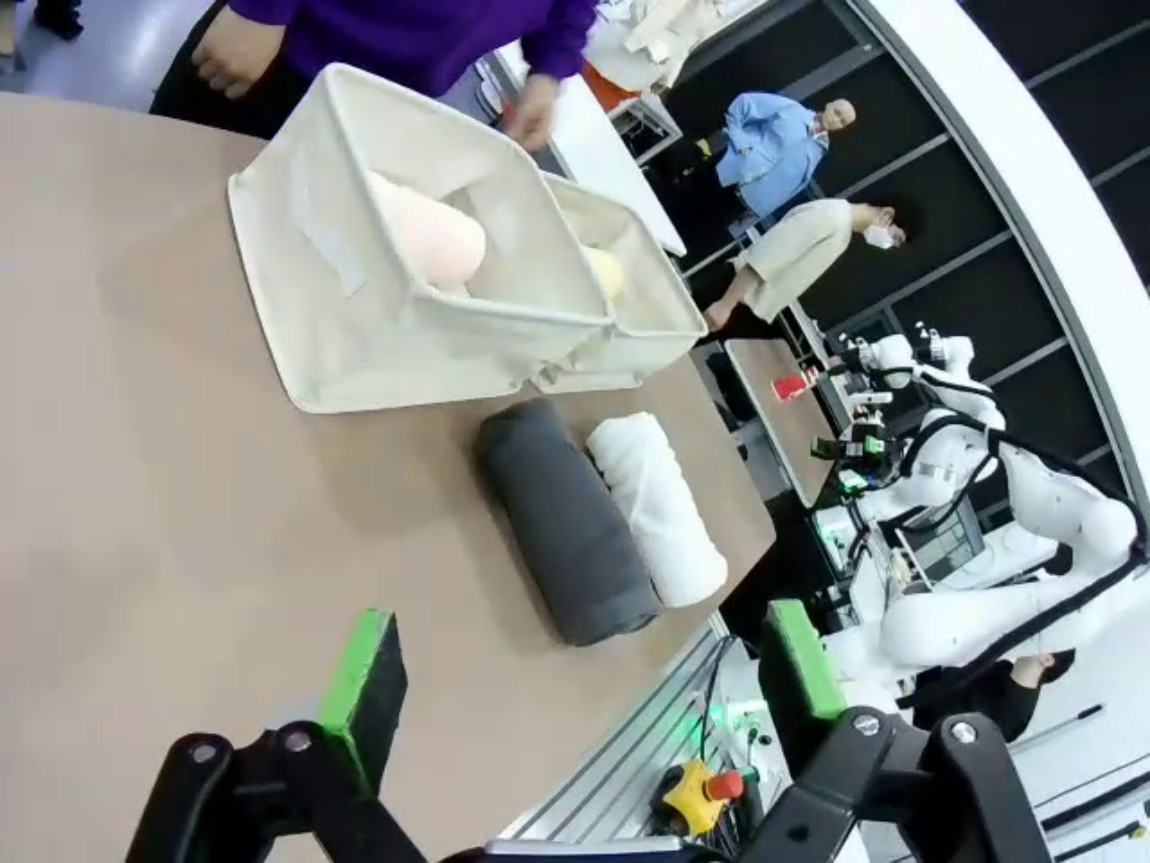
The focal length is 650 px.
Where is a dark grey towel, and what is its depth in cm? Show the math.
Position in the image: (581, 556)
Opposite edges: (510, 408), (619, 631)
Size in pixels = sqrt((619 - 510)^2 + (631 - 408)^2) = 248 px
Physical size ≈ 19.7 cm
Distance = focal length * physical size / size in pixels = 650 * 19.7 / 248 = 51.6 cm
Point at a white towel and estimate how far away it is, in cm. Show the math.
Position in the image: (633, 453)
Opposite edges: (616, 419), (702, 600)
Size in pixels = sqrt((702 - 616)^2 + (600 - 419)^2) = 200 px
Physical size ≈ 20.7 cm
Distance = focal length * physical size / size in pixels = 650 * 20.7 / 200 = 67.3 cm
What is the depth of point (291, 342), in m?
0.42
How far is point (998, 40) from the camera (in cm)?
302.0
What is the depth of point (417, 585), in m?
0.43
